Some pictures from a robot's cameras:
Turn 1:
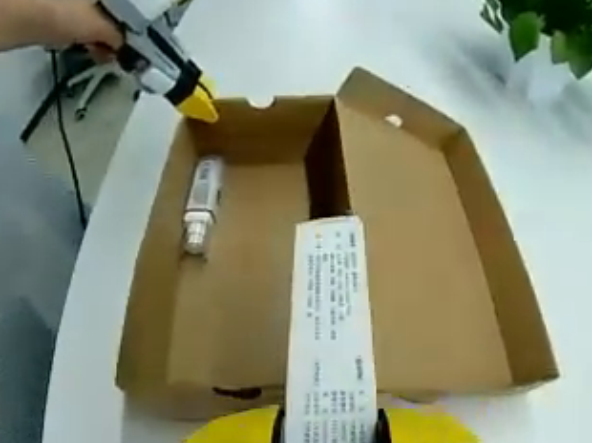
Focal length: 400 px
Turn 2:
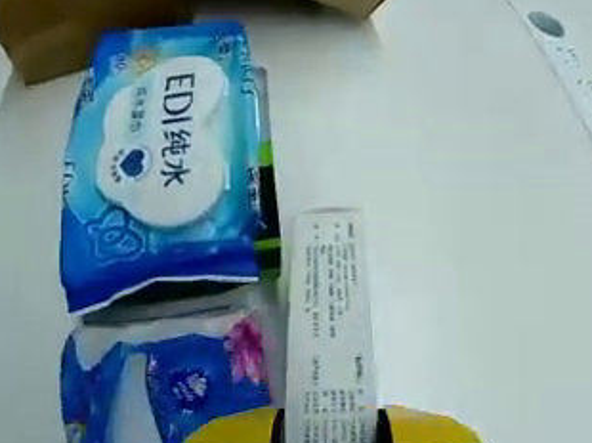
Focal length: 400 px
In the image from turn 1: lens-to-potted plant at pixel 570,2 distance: 40 cm
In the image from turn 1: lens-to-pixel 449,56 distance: 67 cm
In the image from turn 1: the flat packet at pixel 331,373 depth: 12 cm
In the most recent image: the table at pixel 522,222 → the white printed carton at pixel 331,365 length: 17 cm
